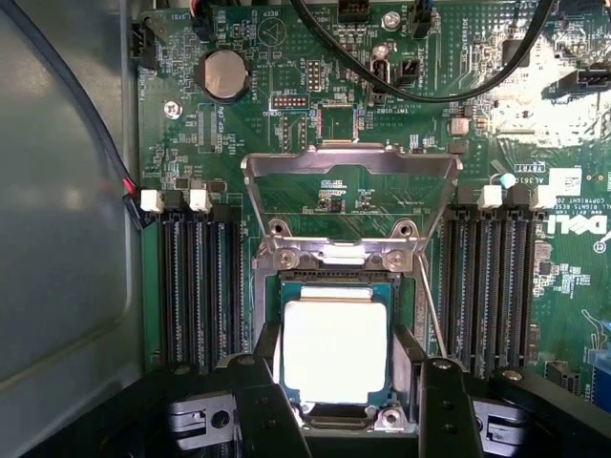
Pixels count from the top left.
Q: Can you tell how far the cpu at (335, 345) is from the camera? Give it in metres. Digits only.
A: 0.141
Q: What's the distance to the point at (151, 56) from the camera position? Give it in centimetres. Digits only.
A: 16.3
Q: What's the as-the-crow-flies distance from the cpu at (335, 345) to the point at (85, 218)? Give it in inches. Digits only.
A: 4.1
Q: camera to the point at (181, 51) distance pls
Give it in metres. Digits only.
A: 0.165
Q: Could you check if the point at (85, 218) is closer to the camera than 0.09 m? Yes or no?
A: No
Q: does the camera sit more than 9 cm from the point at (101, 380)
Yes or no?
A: Yes
